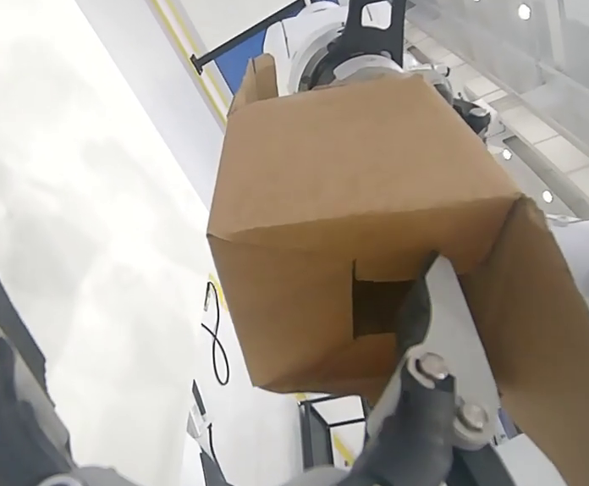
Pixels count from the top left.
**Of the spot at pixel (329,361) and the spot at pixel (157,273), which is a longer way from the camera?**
the spot at pixel (157,273)

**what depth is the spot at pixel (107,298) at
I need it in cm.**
~38.0 cm

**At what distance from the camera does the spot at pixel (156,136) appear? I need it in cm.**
~61.0 cm

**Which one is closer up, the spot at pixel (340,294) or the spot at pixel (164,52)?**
the spot at pixel (340,294)

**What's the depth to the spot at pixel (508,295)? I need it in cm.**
~12.2 cm

